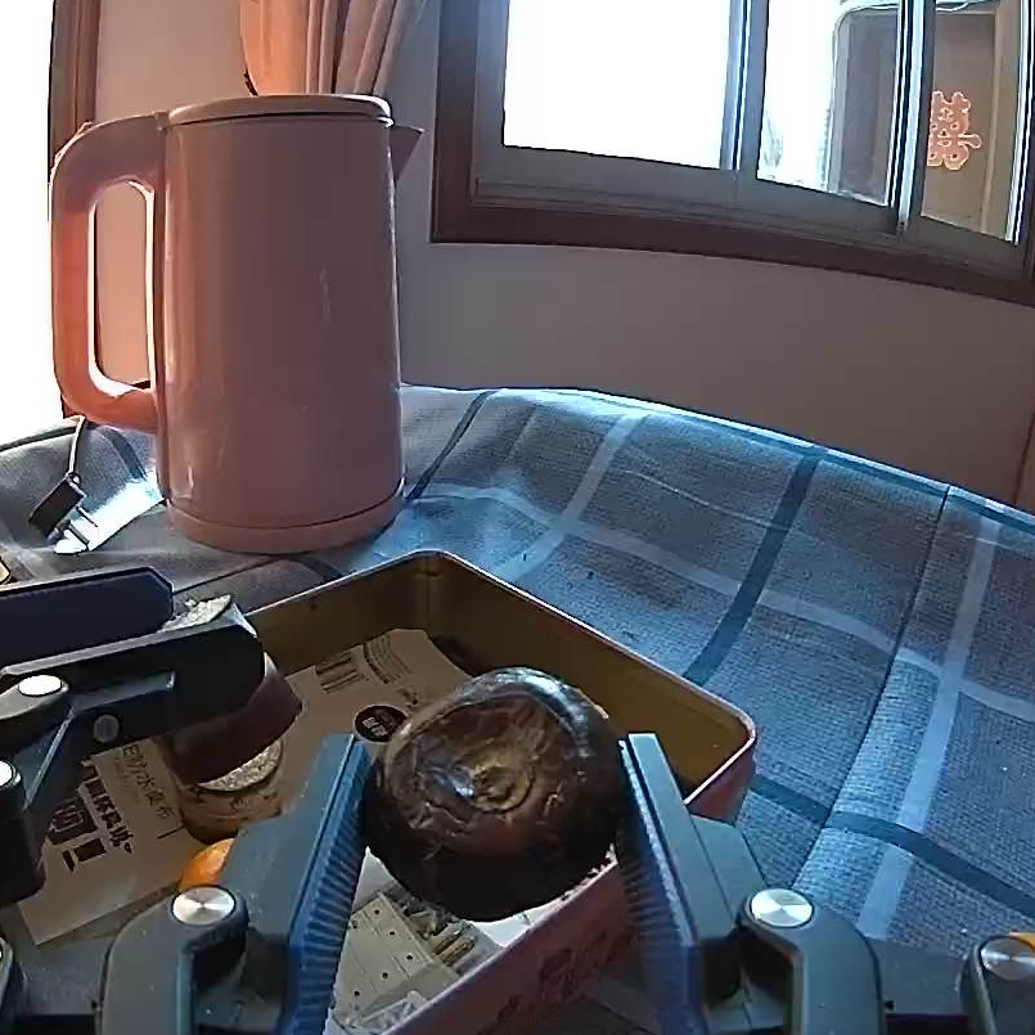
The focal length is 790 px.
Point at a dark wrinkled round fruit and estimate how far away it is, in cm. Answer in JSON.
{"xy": [495, 799], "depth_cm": 10.3}
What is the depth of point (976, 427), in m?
1.806
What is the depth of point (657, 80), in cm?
120.1
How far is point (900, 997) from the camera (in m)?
0.061
